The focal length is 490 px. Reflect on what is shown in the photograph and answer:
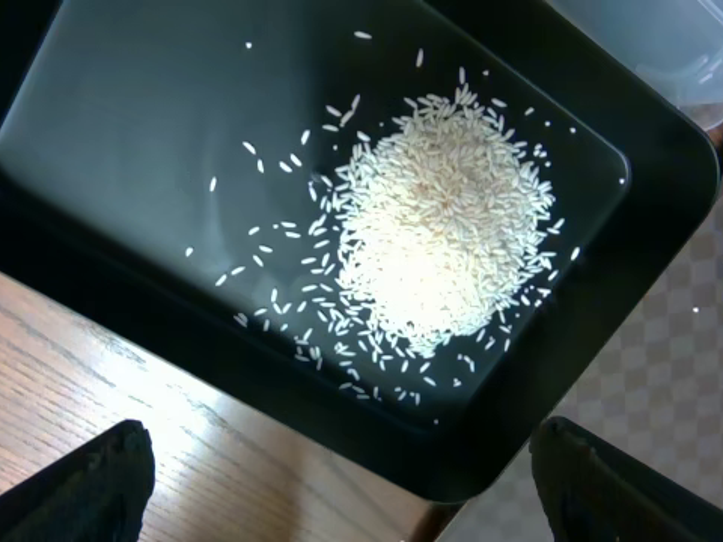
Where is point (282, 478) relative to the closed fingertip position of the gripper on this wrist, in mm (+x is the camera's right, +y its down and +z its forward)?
(-37, 75, 160)

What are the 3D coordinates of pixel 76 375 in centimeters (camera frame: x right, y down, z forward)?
(-13.8, 5.0, 22.9)

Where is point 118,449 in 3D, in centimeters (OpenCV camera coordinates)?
(-4.2, 3.1, 8.2)

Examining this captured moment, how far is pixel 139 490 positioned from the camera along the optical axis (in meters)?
0.09

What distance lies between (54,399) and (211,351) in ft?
0.29

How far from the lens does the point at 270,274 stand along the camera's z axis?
223mm

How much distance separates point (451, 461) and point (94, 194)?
0.671 feet

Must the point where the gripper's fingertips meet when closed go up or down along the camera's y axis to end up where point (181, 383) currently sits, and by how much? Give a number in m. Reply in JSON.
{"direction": "down", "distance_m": 0.021}

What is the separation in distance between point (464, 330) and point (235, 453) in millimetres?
132

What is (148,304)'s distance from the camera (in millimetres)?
213

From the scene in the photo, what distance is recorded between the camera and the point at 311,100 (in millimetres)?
206

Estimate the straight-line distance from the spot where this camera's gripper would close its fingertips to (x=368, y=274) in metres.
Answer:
0.14

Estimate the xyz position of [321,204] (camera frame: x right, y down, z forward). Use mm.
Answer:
(-18, -30, 217)

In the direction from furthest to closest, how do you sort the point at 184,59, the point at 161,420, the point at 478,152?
1. the point at 161,420
2. the point at 478,152
3. the point at 184,59

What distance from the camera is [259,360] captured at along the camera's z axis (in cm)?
22.7

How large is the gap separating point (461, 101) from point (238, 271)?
12.3 centimetres

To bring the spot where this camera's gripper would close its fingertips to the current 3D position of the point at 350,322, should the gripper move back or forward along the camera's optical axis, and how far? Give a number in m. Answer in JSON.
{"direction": "forward", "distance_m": 0.137}

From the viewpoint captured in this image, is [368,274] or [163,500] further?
[163,500]

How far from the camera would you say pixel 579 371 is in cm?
21.8

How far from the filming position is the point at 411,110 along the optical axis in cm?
21.1

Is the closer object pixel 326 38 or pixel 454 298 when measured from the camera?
pixel 326 38

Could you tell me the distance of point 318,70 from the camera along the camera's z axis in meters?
0.20

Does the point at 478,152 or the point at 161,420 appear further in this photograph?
the point at 161,420

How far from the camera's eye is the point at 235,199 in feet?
0.70

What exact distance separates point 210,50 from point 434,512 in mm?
255

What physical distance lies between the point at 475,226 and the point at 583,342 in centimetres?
7.1

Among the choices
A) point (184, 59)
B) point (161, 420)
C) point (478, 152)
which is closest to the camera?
point (184, 59)
